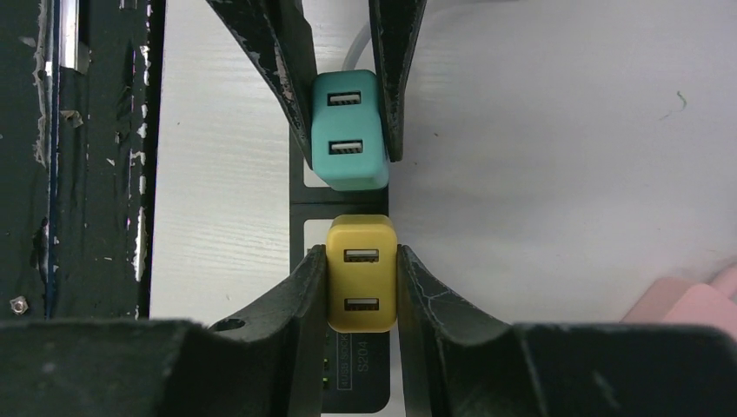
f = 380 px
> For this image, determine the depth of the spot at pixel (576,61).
21.2 cm
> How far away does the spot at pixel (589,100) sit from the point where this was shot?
21.2 cm
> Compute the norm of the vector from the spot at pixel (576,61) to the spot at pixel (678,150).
7.6 cm
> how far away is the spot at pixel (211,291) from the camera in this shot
23.7 cm
